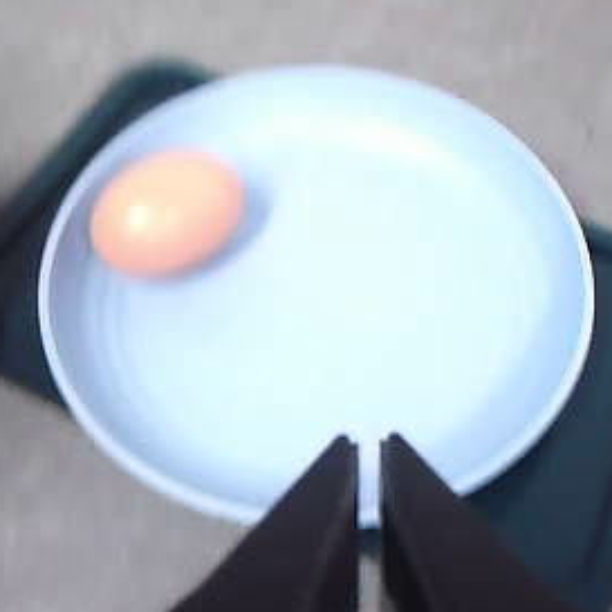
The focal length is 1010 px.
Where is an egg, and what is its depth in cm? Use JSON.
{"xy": [169, 211], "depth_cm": 36.6}
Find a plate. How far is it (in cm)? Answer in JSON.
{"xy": [402, 285], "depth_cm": 39.4}
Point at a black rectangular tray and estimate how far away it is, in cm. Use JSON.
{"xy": [572, 505], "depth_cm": 35.0}
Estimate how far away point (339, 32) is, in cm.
49.5
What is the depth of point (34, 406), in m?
0.364
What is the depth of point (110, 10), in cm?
49.3
